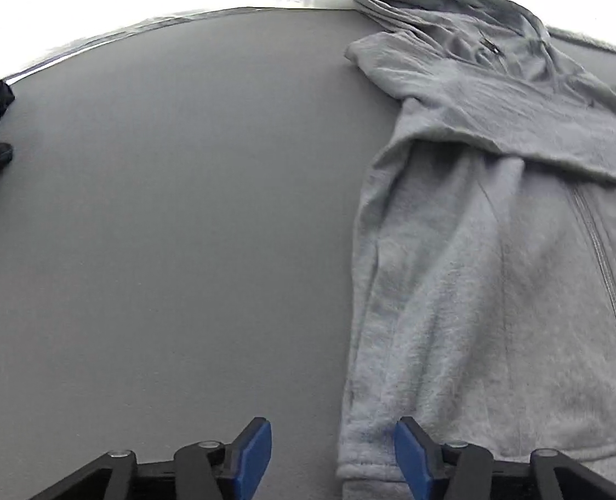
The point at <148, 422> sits 7.2 in from the camera.
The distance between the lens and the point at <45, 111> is 16.9 in.
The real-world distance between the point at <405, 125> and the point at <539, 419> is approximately 8.6 in.
